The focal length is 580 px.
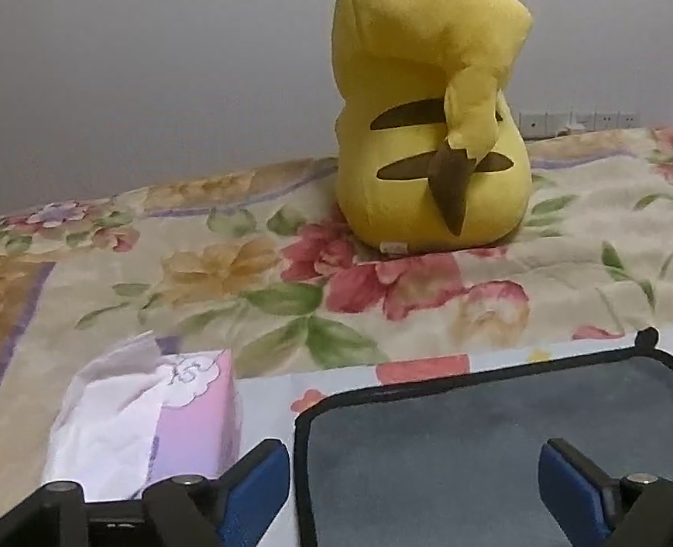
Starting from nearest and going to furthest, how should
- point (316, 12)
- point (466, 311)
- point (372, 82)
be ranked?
1. point (466, 311)
2. point (372, 82)
3. point (316, 12)

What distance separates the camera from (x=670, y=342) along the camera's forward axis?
17.69 inches

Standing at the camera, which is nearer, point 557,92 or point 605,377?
point 605,377

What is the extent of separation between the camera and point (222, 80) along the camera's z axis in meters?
1.527

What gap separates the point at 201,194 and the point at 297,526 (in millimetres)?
643

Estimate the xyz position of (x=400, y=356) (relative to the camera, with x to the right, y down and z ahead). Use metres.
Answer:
(0.057, 0.074, 0.511)

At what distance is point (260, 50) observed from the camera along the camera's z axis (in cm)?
149.4

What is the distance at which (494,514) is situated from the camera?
1.014 ft

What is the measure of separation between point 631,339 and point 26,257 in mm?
734

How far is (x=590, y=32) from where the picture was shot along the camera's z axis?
1.519 m

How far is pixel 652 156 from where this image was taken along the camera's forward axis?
0.857 meters

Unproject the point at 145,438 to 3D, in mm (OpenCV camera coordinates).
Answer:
(-117, 97, 326)

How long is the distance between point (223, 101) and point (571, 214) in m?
1.125

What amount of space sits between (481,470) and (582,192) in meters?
0.549

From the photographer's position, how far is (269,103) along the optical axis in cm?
156.9

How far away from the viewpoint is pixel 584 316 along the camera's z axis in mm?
527

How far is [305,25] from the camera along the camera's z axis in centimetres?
146.9

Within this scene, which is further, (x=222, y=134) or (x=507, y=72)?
(x=222, y=134)

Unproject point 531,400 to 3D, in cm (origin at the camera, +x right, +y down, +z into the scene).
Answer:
(14.2, 9.3, 40.0)

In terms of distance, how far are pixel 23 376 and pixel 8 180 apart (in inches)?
53.91

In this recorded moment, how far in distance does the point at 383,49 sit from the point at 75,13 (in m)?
1.237

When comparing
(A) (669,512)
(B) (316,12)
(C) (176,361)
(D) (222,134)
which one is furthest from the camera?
(D) (222,134)

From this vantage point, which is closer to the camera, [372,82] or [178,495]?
[178,495]
